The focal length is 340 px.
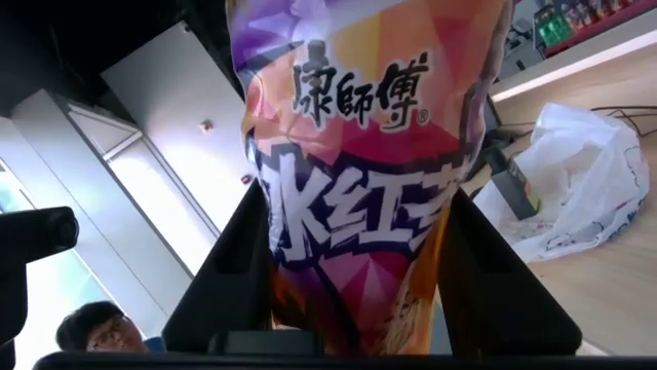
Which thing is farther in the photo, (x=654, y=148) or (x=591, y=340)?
(x=654, y=148)

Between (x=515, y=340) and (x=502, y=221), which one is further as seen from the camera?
(x=502, y=221)

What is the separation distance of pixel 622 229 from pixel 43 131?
3.072 metres

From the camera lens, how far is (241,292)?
7.5 cm

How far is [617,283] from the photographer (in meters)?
0.374

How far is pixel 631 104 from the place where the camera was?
2.206ft

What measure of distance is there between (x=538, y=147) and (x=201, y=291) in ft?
2.387

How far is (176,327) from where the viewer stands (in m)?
0.067

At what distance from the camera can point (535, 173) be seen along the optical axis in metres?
0.641

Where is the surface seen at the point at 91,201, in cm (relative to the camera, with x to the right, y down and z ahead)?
(-169.2, 10.8, 238.8)

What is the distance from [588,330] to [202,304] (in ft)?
1.394

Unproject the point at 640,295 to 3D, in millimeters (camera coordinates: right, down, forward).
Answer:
(323, 112, 344)

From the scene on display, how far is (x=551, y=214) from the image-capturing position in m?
0.556

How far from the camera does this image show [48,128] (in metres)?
2.329

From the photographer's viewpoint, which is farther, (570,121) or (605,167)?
(570,121)

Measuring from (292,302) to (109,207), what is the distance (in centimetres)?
279.9

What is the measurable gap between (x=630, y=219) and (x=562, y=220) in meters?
0.075

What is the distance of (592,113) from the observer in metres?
0.525

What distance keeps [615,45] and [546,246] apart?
0.369 metres

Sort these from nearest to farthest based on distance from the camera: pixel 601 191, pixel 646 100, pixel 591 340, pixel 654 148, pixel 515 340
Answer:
pixel 515 340, pixel 591 340, pixel 601 191, pixel 654 148, pixel 646 100

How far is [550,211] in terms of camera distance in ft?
1.863

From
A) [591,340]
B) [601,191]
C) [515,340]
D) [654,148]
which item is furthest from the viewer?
[654,148]

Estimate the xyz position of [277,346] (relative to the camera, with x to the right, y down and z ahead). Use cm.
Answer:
(-0.9, 3.0, 6.2)
